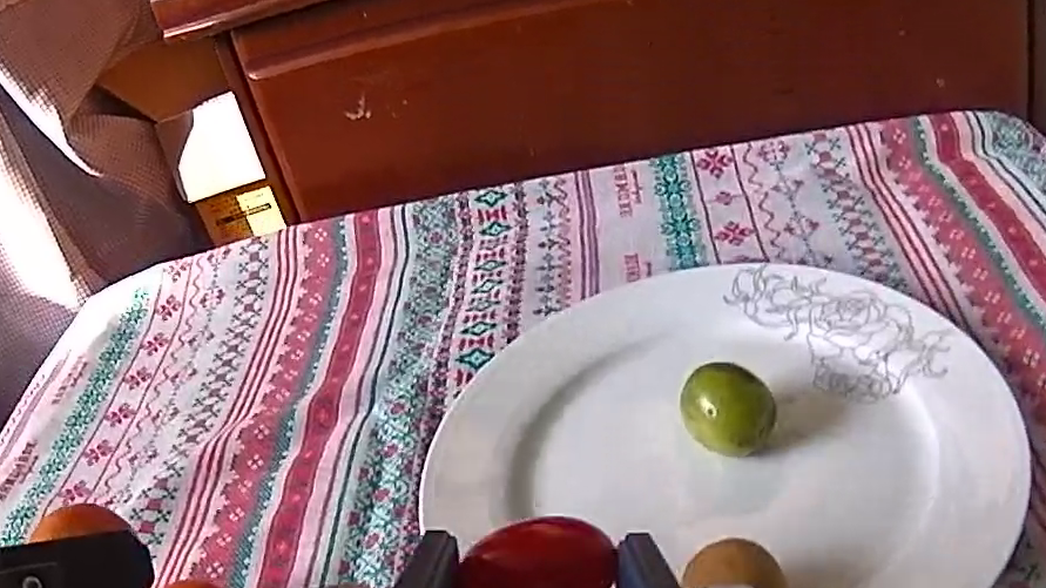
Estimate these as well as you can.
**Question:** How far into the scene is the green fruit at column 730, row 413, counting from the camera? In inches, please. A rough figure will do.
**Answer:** 11in.

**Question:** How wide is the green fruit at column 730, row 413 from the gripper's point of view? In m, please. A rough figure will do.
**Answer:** 0.03m.

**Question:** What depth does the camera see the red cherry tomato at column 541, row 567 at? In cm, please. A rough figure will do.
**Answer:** 14cm.

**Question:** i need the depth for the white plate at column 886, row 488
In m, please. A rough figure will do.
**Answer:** 0.27m.

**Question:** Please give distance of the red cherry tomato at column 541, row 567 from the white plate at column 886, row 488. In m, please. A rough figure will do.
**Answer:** 0.17m.

